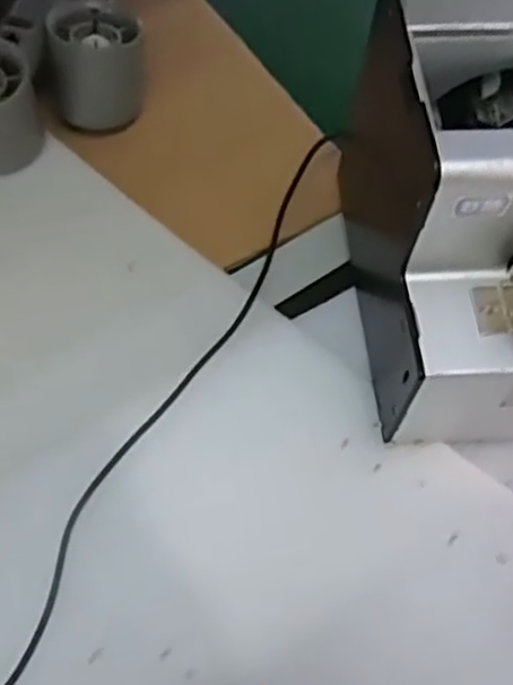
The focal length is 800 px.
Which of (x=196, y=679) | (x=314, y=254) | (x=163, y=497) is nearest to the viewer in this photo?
(x=196, y=679)

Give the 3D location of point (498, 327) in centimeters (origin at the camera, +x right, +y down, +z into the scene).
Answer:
(11.0, -0.6, 37.1)

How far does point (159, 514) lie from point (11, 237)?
184 mm

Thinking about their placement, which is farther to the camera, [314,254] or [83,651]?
[314,254]

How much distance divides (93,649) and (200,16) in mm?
418

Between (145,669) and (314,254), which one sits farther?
(314,254)

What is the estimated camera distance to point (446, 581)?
37.4 centimetres

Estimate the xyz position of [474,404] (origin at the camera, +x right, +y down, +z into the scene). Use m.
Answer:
(0.111, 0.032, 0.414)

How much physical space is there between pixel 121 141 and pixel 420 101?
0.223m

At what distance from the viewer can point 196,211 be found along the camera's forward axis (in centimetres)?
49.6

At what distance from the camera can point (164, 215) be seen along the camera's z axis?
0.495 meters

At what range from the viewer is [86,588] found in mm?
362

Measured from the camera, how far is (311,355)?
0.433m

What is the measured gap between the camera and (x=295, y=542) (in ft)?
1.244

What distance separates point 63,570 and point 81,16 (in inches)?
13.28

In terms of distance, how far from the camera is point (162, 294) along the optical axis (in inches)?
17.75

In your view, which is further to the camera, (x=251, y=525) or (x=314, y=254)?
(x=314, y=254)

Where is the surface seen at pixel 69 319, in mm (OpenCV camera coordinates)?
(-103, -12, 439)

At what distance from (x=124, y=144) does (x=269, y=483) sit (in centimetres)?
24.4

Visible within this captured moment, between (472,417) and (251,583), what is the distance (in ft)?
0.470

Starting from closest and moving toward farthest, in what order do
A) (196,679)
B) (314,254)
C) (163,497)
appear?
(196,679), (163,497), (314,254)

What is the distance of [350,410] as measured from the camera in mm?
419

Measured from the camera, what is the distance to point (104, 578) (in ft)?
1.196
